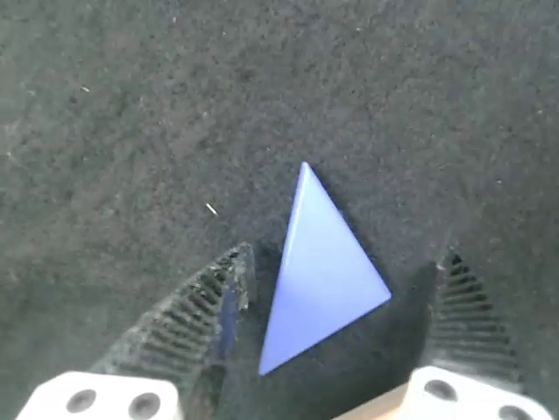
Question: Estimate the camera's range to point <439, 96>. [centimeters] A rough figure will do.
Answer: Around 13 centimeters

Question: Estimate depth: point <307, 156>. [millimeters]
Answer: Around 135 millimeters

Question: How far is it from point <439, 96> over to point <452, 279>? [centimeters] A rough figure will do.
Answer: Around 6 centimeters

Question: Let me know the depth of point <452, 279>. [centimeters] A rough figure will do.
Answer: Around 11 centimeters

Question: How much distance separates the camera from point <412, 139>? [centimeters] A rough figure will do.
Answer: Around 14 centimeters

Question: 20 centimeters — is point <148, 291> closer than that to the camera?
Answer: Yep

